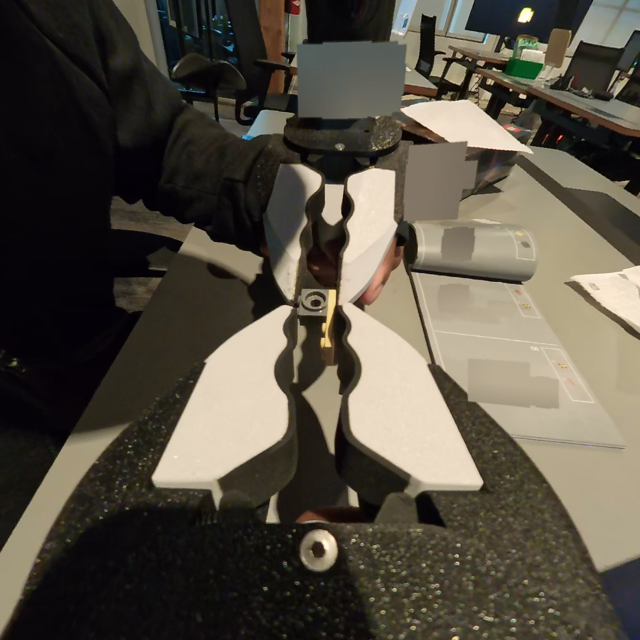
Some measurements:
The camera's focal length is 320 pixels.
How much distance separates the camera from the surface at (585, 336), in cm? It's about 30.6 cm away.
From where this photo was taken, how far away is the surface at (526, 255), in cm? About 33.1 cm.
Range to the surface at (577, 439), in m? I'd estimate 0.220 m.
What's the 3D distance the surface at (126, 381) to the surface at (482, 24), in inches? The distance is about 268.6 in.
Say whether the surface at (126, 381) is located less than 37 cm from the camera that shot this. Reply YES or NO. YES
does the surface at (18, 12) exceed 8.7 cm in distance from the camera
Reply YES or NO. YES
